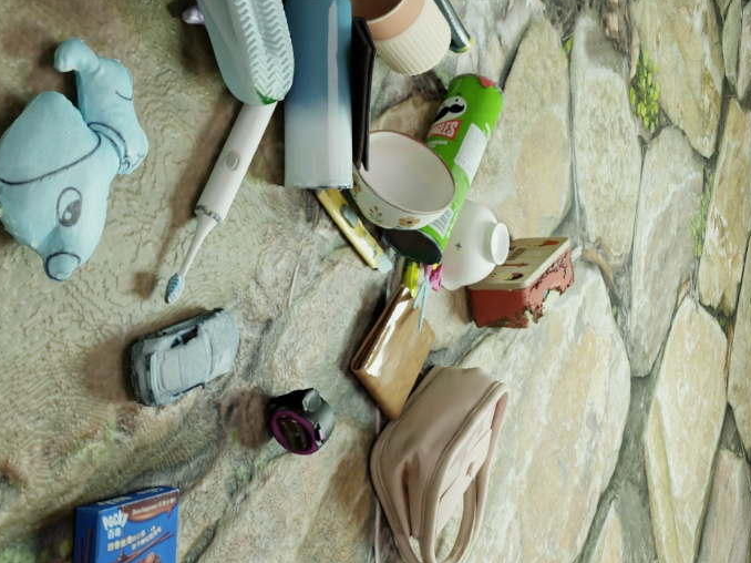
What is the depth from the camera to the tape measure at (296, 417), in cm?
92.1
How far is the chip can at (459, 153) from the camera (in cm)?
114.5
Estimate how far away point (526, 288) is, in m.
1.276
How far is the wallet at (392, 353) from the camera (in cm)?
109.4
